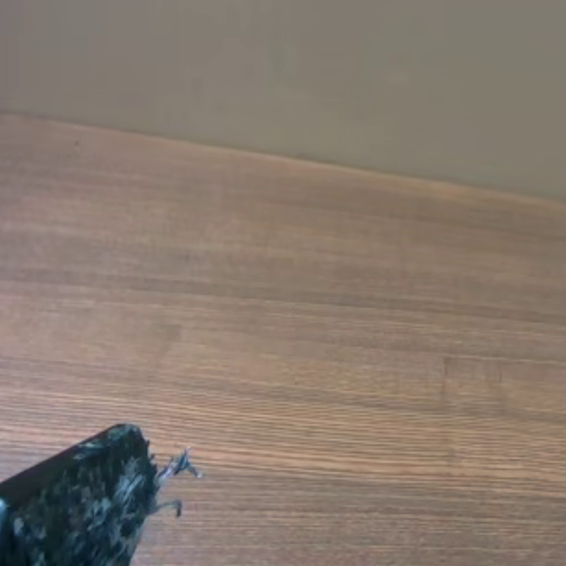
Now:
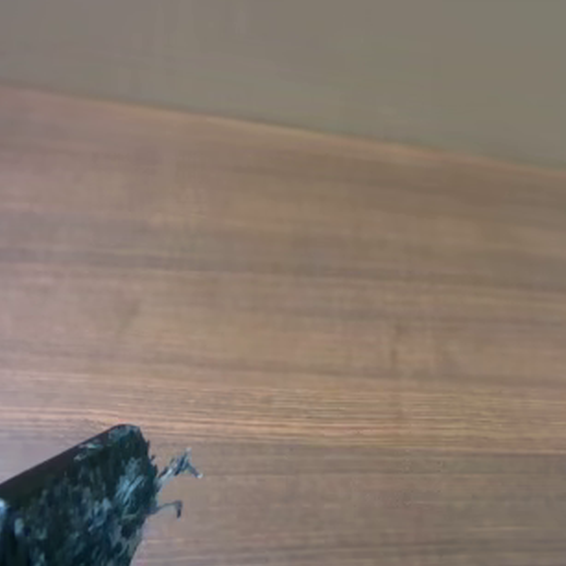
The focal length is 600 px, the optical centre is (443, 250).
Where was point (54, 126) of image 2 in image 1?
[105, 158]
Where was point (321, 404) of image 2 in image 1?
[367, 438]
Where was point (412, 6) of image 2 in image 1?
[459, 43]
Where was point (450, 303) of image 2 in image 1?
[501, 337]
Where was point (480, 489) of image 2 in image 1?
[542, 537]
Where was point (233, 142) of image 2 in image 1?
[278, 177]
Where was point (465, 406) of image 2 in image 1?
[522, 445]
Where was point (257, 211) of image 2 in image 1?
[301, 241]
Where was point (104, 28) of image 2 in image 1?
[158, 66]
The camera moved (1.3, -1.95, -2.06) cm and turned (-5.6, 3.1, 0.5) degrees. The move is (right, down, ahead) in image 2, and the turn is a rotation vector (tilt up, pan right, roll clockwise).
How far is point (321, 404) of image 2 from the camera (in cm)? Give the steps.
Match in image 1: (367, 438)
Lens distortion: small
With the camera's turn undone = (367, 438) rotated by (5.6, -3.1, -0.5) degrees = (337, 377)
Shift in y = 377 - 404 = -27 px
Pixels from centre = 377 - 250 = 127 px
Depth = (focal length · move down - pixels from centre · move ahead) / shift = (600 · (-1.95) - 127 · (-2.06)) / (-27) = (-1170 - (-261.62)) / (-27) = -908.38 / (-27) = 33.6 cm
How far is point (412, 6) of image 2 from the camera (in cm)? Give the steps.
Match in image 1: (459, 43)
Lens distortion: small
With the camera's turn undone = (459, 43) rotated by (5.6, -3.1, -0.5) degrees = (424, -25)
Shift in y = -25 - 6 = -31 px
Pixels from centre = -25 - 250 = -275 px
Depth = (focal length · move down - pixels from centre · move ahead) / shift = (600 · (-1.95) - (-275) · (-2.06)) / (-31) = (-1170 - 566.5) / (-31) = -1736.5 / (-31) = 56.0 cm
